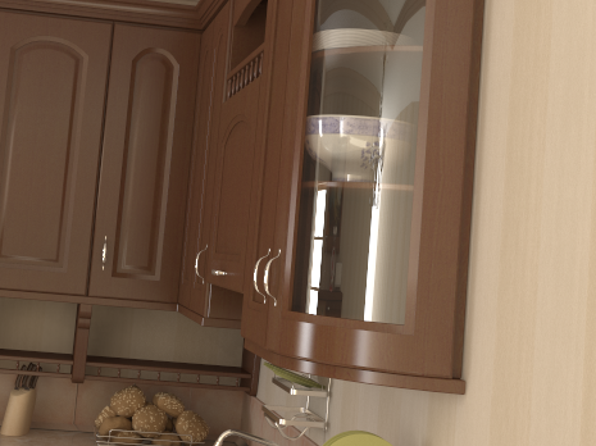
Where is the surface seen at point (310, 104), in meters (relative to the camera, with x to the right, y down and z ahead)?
(0.03, -0.23, 2.23)

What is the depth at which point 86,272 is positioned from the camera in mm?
3717

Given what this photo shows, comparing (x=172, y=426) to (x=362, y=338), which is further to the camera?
(x=172, y=426)

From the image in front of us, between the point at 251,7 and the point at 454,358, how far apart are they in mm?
1304

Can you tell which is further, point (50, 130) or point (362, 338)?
point (50, 130)

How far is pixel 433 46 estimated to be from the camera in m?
2.09

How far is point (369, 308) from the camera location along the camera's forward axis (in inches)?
83.1

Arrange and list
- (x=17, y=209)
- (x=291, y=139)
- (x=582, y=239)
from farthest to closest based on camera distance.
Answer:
(x=17, y=209) > (x=291, y=139) > (x=582, y=239)

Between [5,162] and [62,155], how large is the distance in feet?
0.61

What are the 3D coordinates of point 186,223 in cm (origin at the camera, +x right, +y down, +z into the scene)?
(-37, 0, 375)

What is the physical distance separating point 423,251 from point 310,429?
120 cm

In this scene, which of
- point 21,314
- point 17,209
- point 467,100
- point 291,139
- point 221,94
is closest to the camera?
point 467,100

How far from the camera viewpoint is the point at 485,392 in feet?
6.56

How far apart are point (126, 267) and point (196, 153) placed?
1.46ft

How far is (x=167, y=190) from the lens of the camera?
3778 millimetres

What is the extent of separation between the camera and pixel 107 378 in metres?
3.81

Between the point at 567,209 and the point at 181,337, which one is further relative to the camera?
the point at 181,337

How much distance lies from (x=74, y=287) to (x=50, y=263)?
0.11 m

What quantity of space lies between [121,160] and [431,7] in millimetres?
1855

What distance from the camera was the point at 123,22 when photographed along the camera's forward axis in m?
3.76

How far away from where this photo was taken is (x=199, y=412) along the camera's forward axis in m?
4.09

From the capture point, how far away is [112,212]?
3.74m

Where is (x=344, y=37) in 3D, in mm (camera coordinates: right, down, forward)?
(89, -354, 2172)
